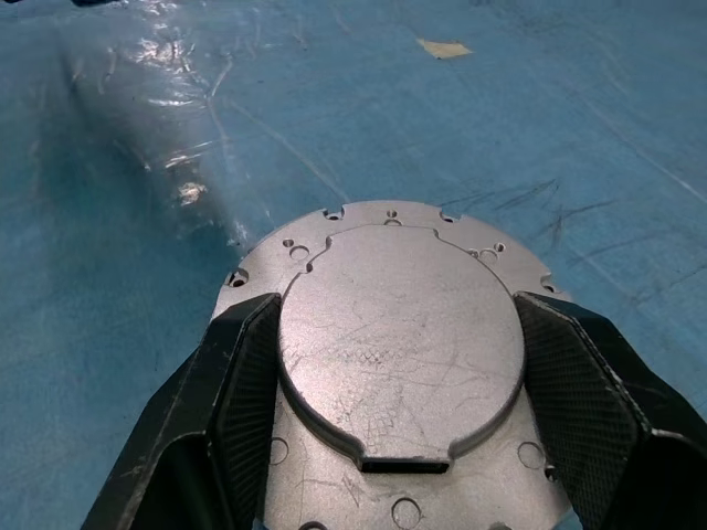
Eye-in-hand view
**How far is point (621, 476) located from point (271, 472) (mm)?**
56 mm

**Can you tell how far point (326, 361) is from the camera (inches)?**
3.5 in

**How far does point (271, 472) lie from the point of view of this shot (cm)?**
7.9 cm

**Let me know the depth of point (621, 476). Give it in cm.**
6.2 cm

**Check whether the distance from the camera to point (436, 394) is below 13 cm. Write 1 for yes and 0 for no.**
1

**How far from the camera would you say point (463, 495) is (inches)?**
3.0 in

